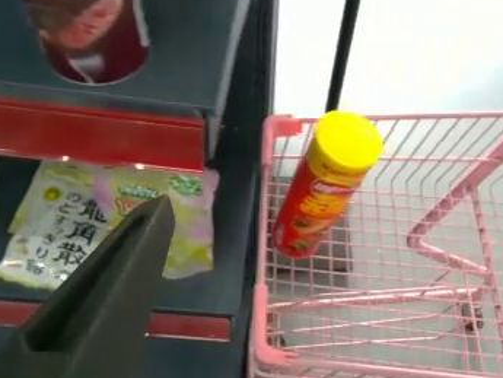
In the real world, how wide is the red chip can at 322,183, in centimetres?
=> 6.3 cm
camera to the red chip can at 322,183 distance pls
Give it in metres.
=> 0.491 m
